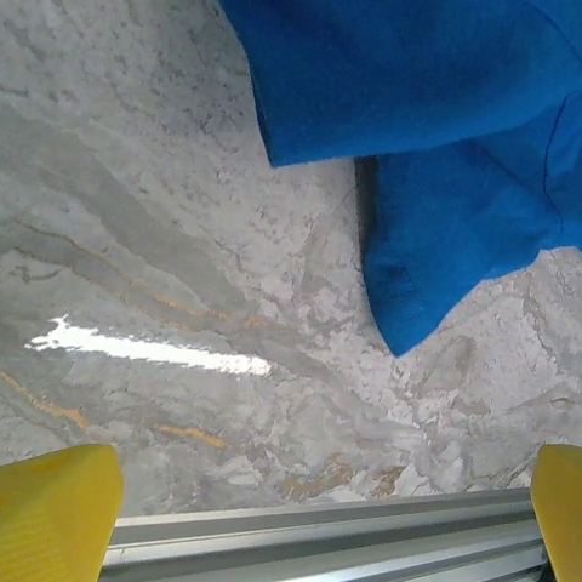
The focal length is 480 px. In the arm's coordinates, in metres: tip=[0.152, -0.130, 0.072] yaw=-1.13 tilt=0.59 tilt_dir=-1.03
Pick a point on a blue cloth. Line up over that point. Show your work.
Blue cloth: at (374, 75)
Going straight down, the gripper lands at: (205, 340)
Offset right in the image: about 0.040 m
Offset up in the image: about 0.072 m
Image right, in the arm's axes = (cos(yaw), sin(yaw)) = (cos(-1.13), sin(-1.13)) = (0.427, -0.904)
Image up, in the arm's axes = (-sin(yaw), cos(yaw)) = (0.904, 0.427)
Move = offset right * image right + offset up * image up = 0.040 * (0.427, -0.904) + 0.072 * (0.904, 0.427) = (0.082, -0.005) m
Target = tip + move = (0.152, -0.130) + (0.082, -0.005) = (0.234, -0.135) m
Distance to move = sqrt(0.082^2 + (-0.005)^2) = 0.082 m
Lined up to begin with (within 0.02 m)? 0.082 >= 0.02, so no
